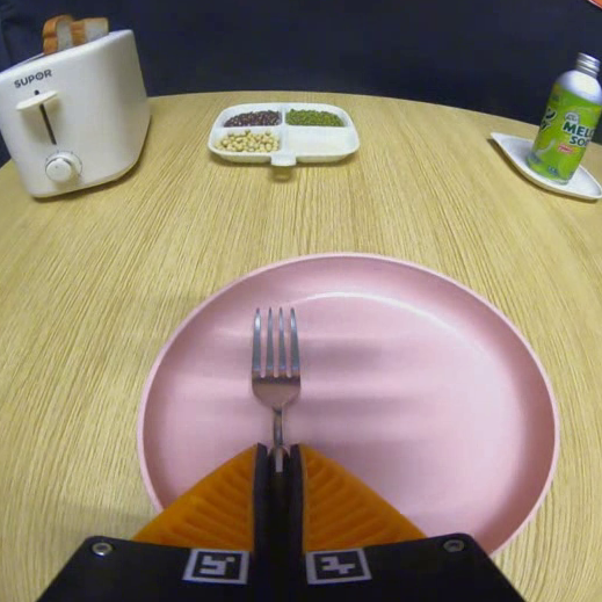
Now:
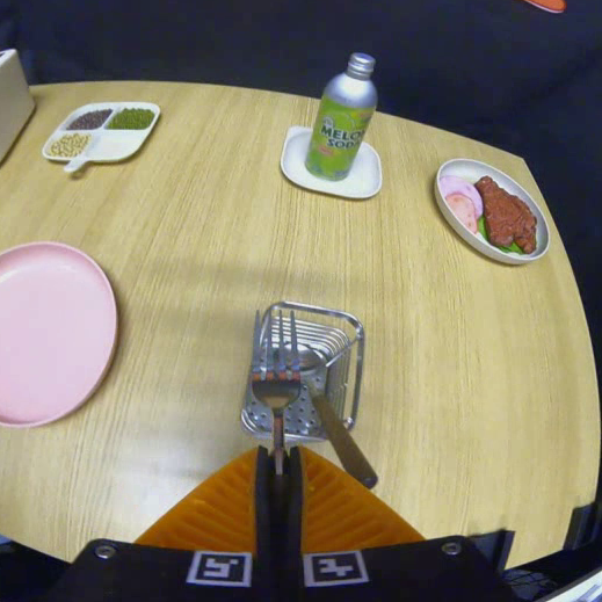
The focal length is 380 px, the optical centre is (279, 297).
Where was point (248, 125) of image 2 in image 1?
[444, 131]
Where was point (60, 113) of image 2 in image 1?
[194, 120]
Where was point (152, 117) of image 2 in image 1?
[339, 117]
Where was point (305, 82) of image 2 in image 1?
[452, 94]
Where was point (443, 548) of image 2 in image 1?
on the gripper
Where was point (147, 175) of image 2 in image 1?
[386, 178]
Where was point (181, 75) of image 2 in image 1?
[316, 90]
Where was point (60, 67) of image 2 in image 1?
[153, 86]
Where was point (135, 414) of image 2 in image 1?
[568, 491]
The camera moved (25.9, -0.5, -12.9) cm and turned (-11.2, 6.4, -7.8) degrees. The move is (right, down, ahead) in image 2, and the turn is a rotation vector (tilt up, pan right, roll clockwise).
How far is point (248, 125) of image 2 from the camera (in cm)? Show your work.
In image 1: (444, 131)
Lens distortion: too large to triangulate
Depth ~ 52.9 cm
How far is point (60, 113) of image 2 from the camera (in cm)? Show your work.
In image 1: (194, 120)
Lens distortion: too large to triangulate
Depth ~ 50.1 cm
